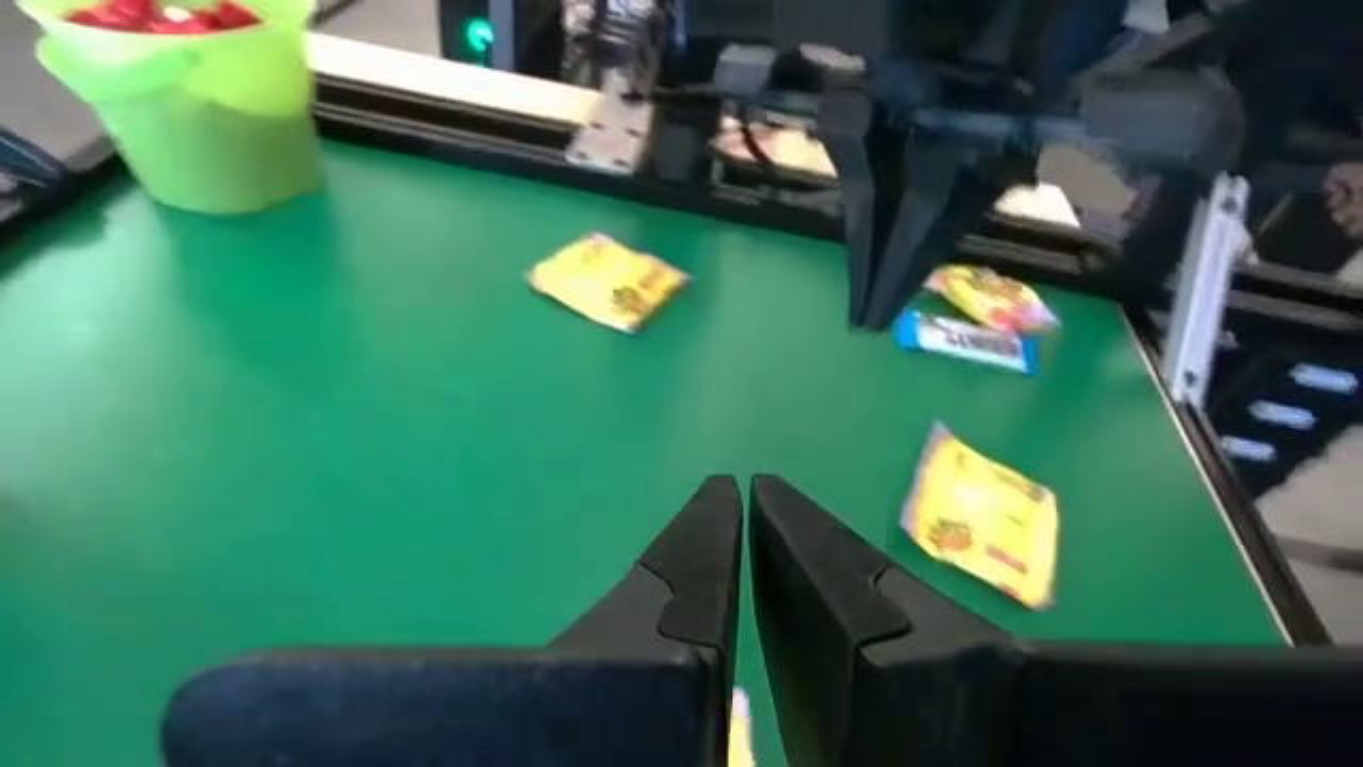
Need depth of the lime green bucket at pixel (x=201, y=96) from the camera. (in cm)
About 38.5 cm.

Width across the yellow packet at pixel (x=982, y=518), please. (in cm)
About 7.5 cm.

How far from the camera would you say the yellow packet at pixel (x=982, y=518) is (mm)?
About 351 mm.

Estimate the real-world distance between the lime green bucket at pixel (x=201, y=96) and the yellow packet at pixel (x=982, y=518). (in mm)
About 486 mm.

